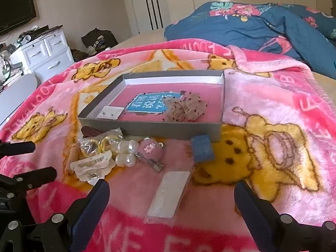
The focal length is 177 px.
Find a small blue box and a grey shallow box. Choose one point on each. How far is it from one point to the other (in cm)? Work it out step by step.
Small blue box: pixel (203, 149), depth ≈ 25.1 cm
Grey shallow box: pixel (150, 126), depth ≈ 30.3 cm
Offset across the image ≈ 8.9 cm
Depth offset = 30.3 - 25.1 = 5.2 cm
Total distance = √(offset across the image² + depth offset²) = √(8.9² + 5.2²) = 10.3 cm
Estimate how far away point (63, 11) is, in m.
1.485
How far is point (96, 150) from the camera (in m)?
0.291
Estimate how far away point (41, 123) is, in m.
0.446
